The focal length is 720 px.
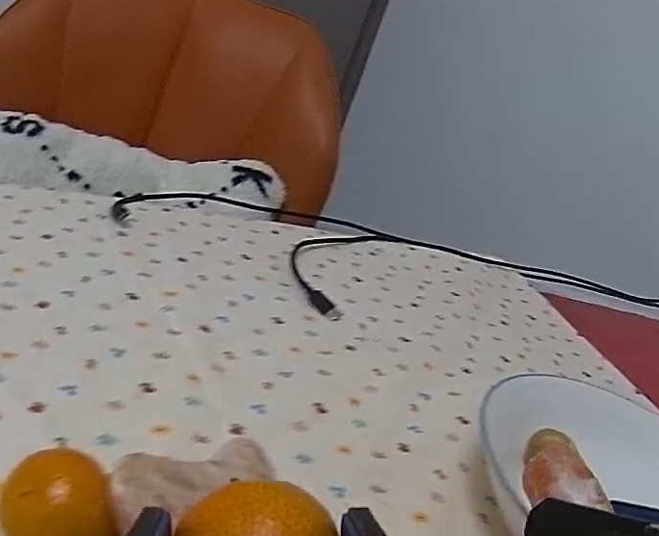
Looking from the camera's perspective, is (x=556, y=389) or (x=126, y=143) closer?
(x=556, y=389)

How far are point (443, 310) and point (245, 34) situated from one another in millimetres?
526

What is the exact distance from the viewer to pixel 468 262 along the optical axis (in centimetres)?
66.8

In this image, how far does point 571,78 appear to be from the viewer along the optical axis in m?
1.27

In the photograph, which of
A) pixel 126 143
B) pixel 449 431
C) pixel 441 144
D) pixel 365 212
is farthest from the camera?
pixel 365 212

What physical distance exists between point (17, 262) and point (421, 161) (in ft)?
4.38

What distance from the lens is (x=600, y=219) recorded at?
118.5 centimetres

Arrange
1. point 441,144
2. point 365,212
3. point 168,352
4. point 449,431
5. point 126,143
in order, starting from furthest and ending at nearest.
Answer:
point 365,212 > point 441,144 > point 126,143 > point 449,431 > point 168,352

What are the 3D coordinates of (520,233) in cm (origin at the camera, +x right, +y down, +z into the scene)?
(36.7, -7.0, 134.7)

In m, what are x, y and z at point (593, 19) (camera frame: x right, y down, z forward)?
(0.500, -0.474, 1.232)

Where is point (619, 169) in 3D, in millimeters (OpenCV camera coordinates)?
(501, -179, 1160)

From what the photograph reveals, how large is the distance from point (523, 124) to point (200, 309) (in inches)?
43.94

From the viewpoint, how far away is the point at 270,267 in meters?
0.49

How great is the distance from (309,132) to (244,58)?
5.37 inches

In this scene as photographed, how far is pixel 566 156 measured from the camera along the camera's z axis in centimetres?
126.5

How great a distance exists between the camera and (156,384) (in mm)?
320

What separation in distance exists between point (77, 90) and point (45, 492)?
752mm

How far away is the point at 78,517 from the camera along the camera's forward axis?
7.46 inches

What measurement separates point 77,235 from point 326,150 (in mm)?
462

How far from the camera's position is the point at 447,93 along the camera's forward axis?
1.58 meters

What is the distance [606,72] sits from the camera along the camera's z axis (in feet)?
3.94

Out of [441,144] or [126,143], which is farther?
[441,144]
